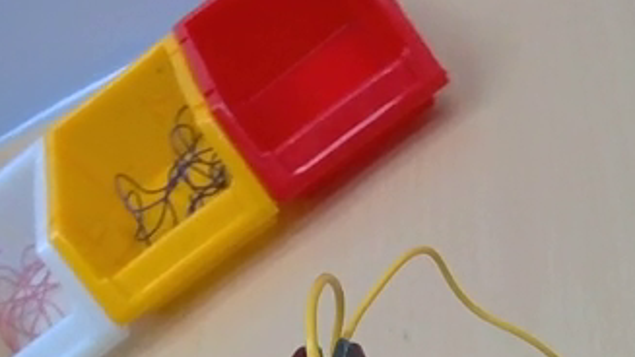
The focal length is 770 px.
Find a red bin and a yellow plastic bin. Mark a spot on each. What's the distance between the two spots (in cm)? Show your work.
Red bin: pixel (311, 66), depth ≈ 56.1 cm
Yellow plastic bin: pixel (156, 200), depth ≈ 56.1 cm
Gap in the image plane ≈ 15.0 cm
Depth gap = 56.1 − 56.1 = 0.0 cm
Straight-line distance = √(gap in the image plane² + depth gap²) = √(15.0² + 0.0²) = 15.0 cm
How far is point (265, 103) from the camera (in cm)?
56.2
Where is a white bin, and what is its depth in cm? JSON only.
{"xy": [0, 323], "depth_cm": 55.5}
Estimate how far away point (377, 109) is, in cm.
43.1
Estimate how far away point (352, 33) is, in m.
0.552
